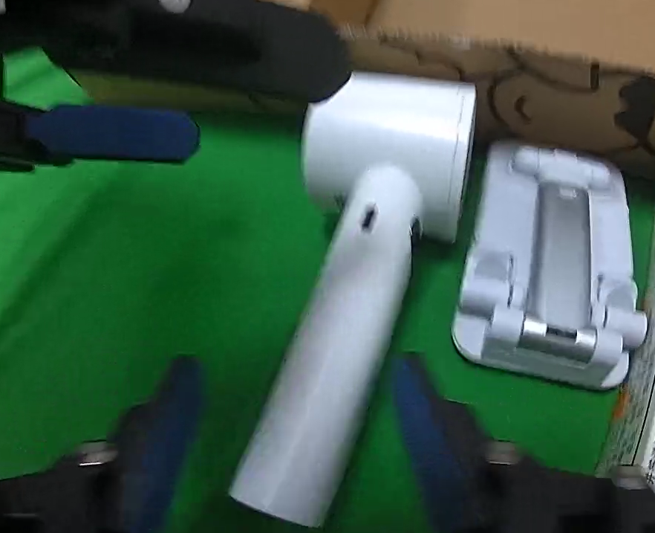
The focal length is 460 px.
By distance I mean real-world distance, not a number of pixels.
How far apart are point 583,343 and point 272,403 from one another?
9.3 centimetres

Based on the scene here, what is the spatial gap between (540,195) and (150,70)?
0.141 metres

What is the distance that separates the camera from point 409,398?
0.108 m

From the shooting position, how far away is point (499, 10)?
0.221m

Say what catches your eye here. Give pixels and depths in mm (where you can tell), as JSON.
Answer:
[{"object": "grey folding stand", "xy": [549, 279]}, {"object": "white hair dryer", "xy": [371, 265], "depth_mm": 131}]

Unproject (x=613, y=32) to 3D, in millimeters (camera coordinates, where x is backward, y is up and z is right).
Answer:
(-196, 127, 166)

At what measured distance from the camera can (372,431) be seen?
0.135 metres

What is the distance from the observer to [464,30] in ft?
0.728

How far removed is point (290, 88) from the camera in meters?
0.073

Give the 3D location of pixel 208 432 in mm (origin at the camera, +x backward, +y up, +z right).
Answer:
(-139, -55, -38)

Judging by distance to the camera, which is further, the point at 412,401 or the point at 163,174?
the point at 163,174

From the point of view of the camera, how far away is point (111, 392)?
0.150m

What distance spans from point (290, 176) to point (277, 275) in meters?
0.053

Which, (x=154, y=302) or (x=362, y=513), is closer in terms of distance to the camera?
(x=362, y=513)

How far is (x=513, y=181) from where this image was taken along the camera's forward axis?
161 millimetres

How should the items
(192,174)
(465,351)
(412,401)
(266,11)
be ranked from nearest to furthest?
(266,11) < (412,401) < (465,351) < (192,174)

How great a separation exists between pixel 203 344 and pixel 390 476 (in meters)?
0.079

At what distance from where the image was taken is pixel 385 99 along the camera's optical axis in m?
0.145
